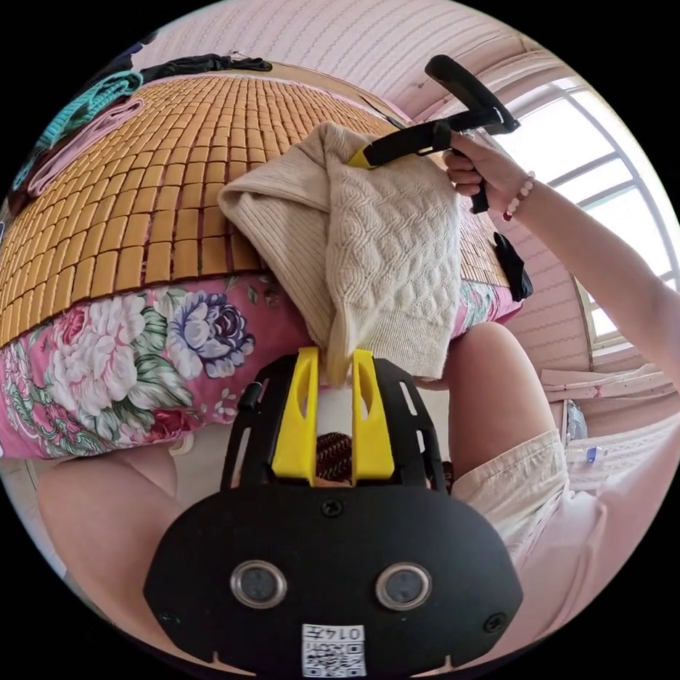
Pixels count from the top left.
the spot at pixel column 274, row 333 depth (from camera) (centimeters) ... 20.7
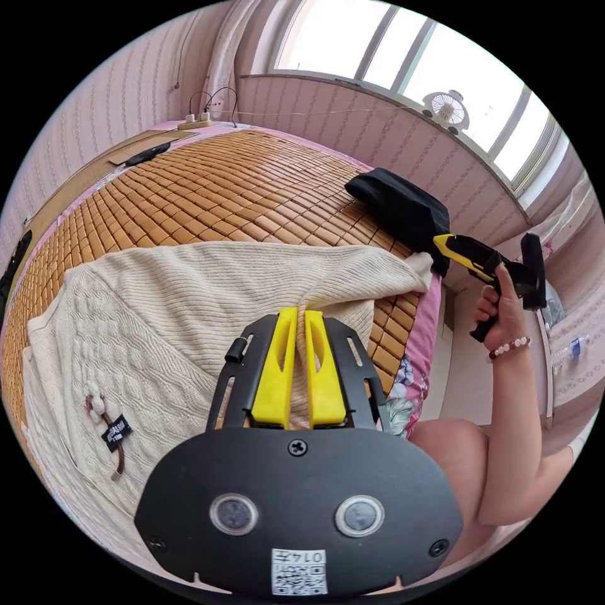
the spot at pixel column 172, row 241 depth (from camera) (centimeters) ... 25.7
